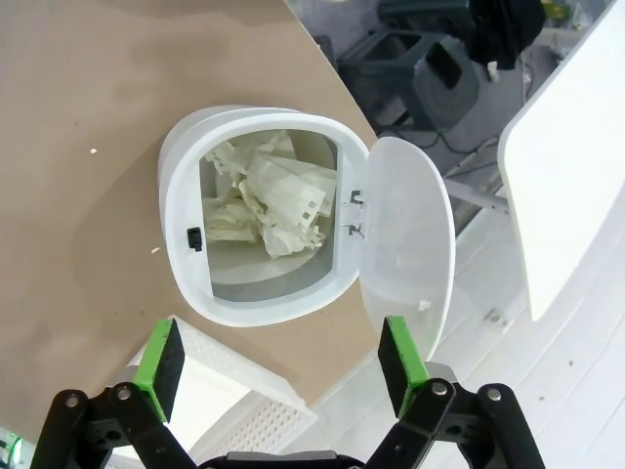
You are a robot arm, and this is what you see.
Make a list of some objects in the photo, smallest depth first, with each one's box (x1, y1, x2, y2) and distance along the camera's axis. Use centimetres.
white trash bin: [158, 106, 455, 349]; 17.7 cm
crumpled white paper: [203, 130, 337, 258]; 24.5 cm
white plastic basket: [108, 317, 317, 469]; 42.1 cm
white table: [498, 0, 625, 320]; 56.0 cm

